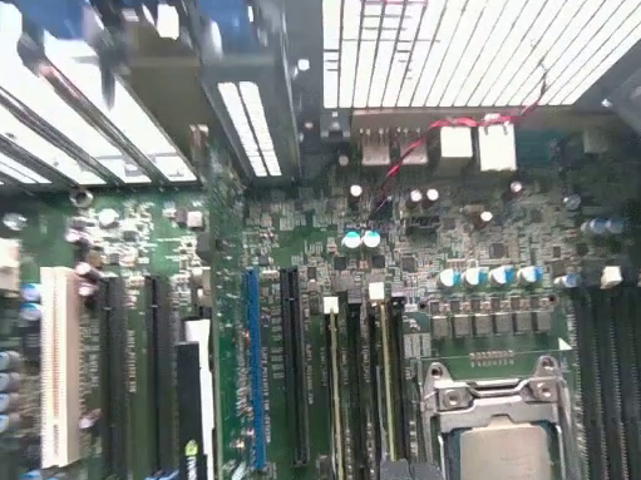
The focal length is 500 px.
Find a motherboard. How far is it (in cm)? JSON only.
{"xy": [236, 346], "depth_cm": 19.2}
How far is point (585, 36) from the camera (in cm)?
16.9
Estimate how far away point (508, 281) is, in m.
0.25
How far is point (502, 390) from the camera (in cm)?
23.9
